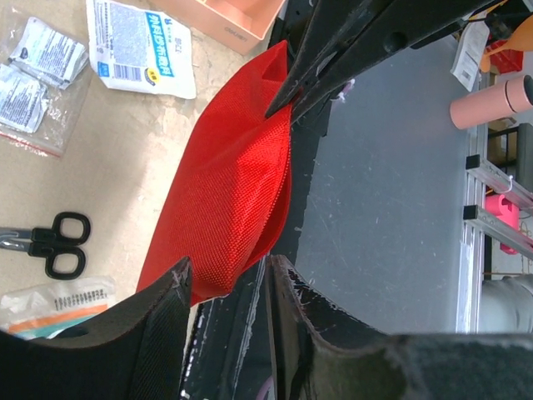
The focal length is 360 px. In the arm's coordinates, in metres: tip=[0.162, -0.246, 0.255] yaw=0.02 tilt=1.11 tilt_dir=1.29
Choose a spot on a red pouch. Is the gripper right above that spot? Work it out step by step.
Red pouch: at (226, 207)
Spot straight below the gripper: (235, 263)
Offset right in the picture: about -0.002 m
Offset up in the picture: about 0.024 m
Picture right, in the arm's axes = (cos(yaw), sin(yaw)) = (cos(0.02), sin(0.02)) = (1.000, 0.020)
Picture up, in the arm's axes = (-sin(yaw), cos(yaw)) = (-0.020, 1.000)
Move = offset right * picture right + offset up * picture up = -0.002 * (1.000, 0.020) + 0.024 * (-0.020, 1.000) = (-0.002, 0.024) m
New position = tip + move = (0.162, -0.246) + (-0.002, 0.024) = (0.160, -0.222) m
Length of the move = sqrt((-0.002)^2 + 0.024^2) = 0.024 m
Lined up (within 0.02 m)? 0.024 >= 0.02, so no
